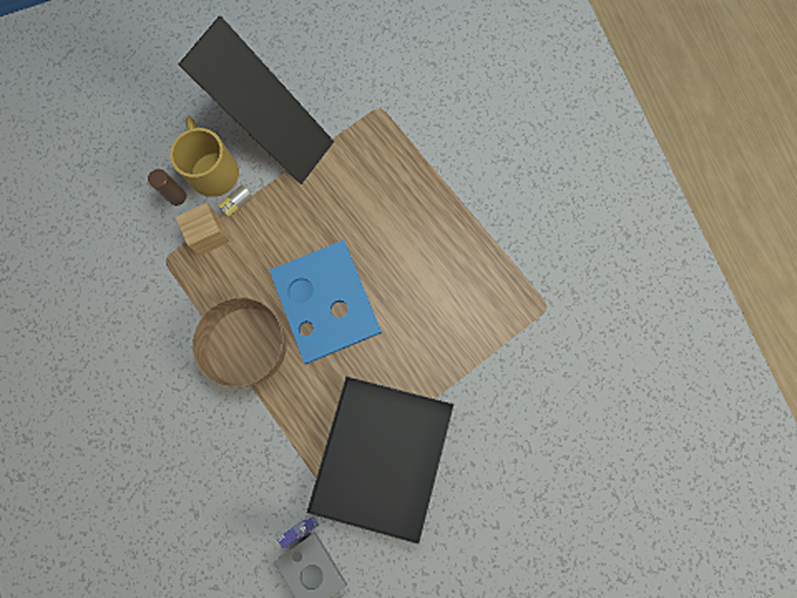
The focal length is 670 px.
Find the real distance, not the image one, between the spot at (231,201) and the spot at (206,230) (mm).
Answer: About 66 millimeters
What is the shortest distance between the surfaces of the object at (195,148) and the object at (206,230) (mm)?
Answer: About 31 millimeters
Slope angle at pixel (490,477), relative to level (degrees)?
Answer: About 0 deg
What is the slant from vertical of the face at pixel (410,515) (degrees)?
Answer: About 90 deg
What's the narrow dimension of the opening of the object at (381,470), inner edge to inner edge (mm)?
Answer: About 160 millimeters
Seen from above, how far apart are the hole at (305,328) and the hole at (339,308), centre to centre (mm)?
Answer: About 57 millimeters
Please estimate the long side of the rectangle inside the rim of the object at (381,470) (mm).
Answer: About 195 millimeters
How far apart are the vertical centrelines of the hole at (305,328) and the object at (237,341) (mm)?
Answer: About 95 millimeters
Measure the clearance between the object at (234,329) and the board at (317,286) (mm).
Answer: About 11 millimeters
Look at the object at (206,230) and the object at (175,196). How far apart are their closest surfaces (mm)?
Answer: About 43 millimeters
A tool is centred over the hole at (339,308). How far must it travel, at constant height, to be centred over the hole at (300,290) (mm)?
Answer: About 67 millimeters
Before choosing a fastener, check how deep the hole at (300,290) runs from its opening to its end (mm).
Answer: About 9 millimeters
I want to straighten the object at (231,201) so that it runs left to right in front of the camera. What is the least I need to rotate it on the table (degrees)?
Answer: About 43 deg
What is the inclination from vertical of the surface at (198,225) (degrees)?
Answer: About 90 deg
